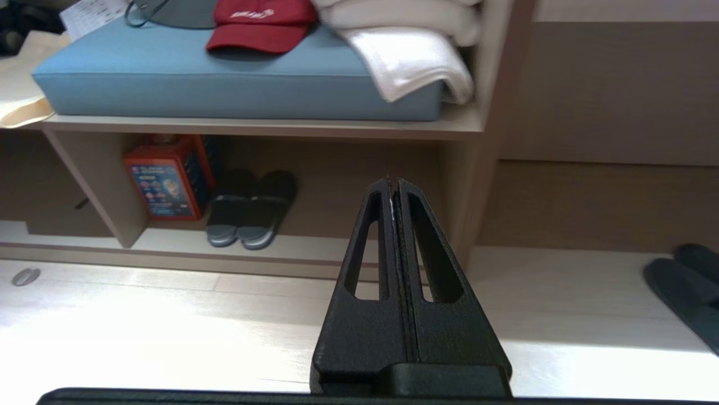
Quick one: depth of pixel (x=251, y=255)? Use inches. approx. 34.6 in
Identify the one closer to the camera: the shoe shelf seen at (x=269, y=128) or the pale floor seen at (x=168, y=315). the shoe shelf
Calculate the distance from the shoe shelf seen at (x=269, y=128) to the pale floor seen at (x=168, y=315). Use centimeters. approx. 52.8 cm
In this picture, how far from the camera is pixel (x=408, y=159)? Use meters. approx. 1.144 m
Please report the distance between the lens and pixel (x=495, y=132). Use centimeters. approx. 60.4 cm
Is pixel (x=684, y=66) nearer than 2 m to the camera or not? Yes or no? yes
